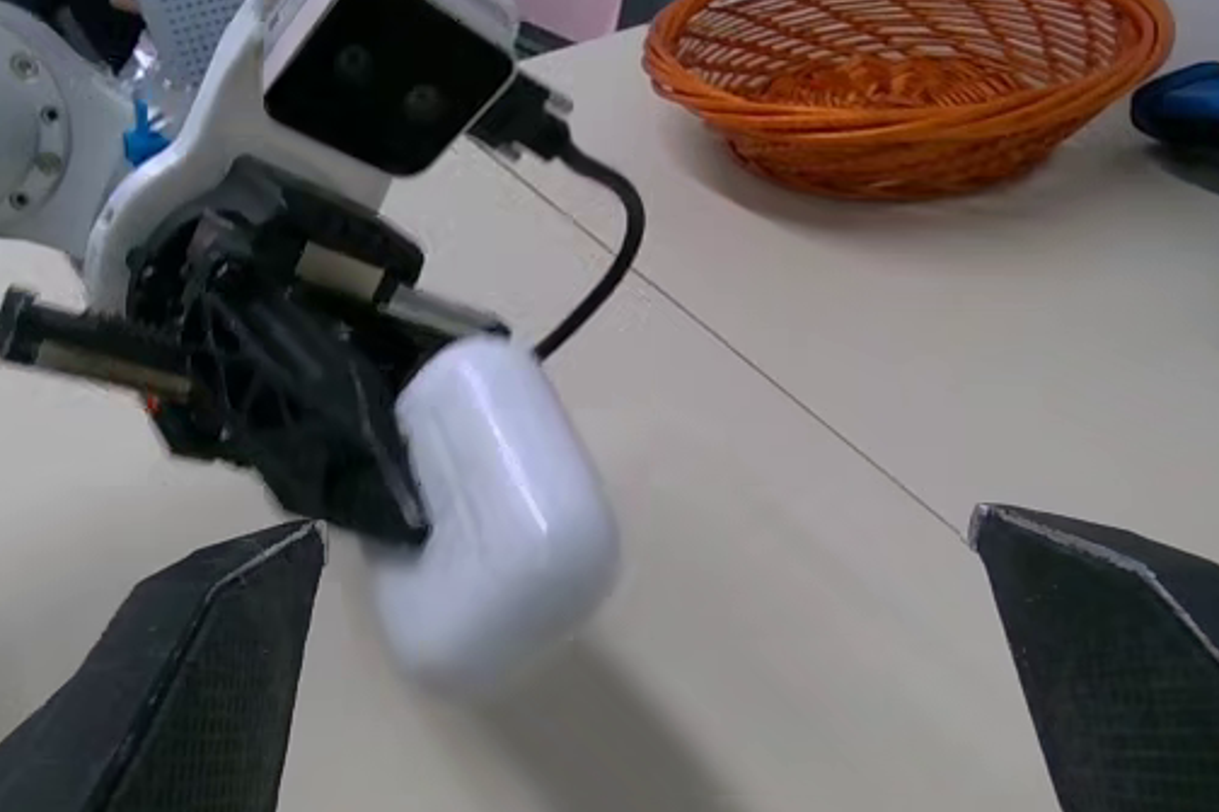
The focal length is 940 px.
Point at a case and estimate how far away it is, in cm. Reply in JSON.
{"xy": [497, 506], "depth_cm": 13.4}
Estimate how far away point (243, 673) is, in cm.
7.8
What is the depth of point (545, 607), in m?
0.129
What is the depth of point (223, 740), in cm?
7.3
